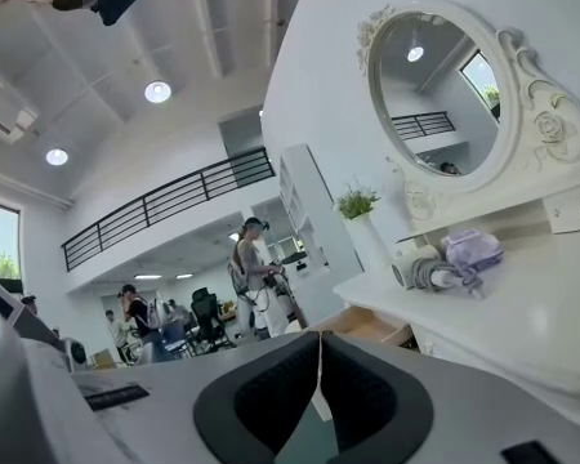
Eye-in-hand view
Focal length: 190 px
- Is it the spot at column 255, row 262 or the spot at column 159, row 228 that's closer to the camera?
= spot at column 255, row 262
- What's the straight distance from the spot at column 222, row 179 over to the spot at column 163, row 87 (feet)?
= 8.1
- distance from camera to the spot at column 200, row 302 (feet)?
= 9.4
- Guess how far the spot at column 266, row 271 is from the lens. In feet, please.
= 6.2
- Need the closer of the spot at column 163, row 87 and the spot at column 433, row 340 to the camera.
= spot at column 433, row 340
- Is it more than 10 feet from the camera to the spot at column 222, row 179? Answer yes or no.
= yes
